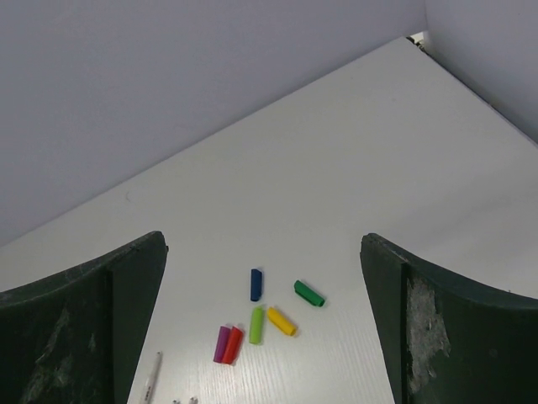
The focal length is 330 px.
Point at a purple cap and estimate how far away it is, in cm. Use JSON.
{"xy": [224, 332], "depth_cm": 40.2}
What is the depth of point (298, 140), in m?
0.56
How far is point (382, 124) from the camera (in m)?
0.50
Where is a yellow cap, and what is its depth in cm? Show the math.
Location: (275, 316)
Endpoints: (267, 310), (294, 334)
Apparent size = sqrt((294 - 267)^2 + (334 - 310)^2) = 36 px
Real size ≈ 4.3 cm
Depth = focal length * real size / apparent size = 330 * 4.3 / 36 = 39.4 cm
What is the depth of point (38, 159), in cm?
64.1
